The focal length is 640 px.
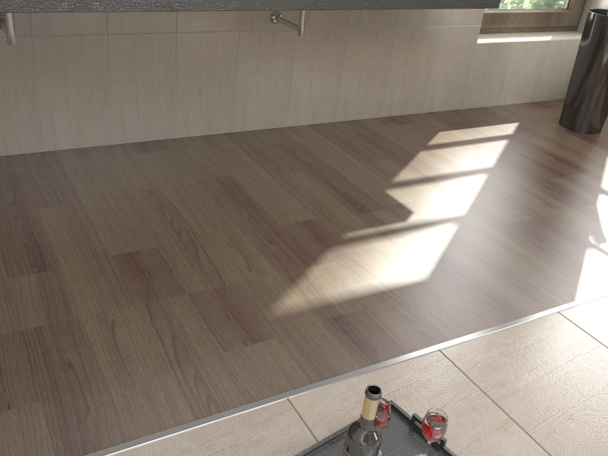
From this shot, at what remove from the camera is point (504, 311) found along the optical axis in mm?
2086

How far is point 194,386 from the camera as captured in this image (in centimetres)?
164

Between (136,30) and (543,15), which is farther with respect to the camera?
(543,15)

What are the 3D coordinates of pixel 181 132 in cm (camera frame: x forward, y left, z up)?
(304, 59, 46)

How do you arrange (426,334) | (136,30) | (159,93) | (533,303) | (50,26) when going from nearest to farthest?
(426,334) → (533,303) → (50,26) → (136,30) → (159,93)

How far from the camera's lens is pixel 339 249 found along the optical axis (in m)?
2.31

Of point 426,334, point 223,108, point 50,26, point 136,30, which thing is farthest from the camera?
point 223,108

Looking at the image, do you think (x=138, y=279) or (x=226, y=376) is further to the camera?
(x=138, y=279)

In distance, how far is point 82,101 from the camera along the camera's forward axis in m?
2.73

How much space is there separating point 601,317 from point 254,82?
1845 mm

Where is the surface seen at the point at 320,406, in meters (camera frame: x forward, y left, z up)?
(1.63, -0.04, -0.45)

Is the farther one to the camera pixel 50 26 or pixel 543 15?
pixel 543 15

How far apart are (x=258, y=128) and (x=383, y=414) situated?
2.08 m

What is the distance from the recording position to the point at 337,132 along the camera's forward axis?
11.0 ft

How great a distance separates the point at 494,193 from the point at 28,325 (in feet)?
6.56

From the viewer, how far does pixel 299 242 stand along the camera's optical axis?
7.62ft

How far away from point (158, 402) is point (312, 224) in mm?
1054

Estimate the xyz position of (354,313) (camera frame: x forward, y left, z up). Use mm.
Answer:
(1987, -154, -261)

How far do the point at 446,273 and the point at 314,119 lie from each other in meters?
1.43

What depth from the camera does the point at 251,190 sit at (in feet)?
8.66

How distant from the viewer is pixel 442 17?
349 cm

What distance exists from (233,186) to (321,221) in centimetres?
43

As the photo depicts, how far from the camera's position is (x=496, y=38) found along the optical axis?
153 inches
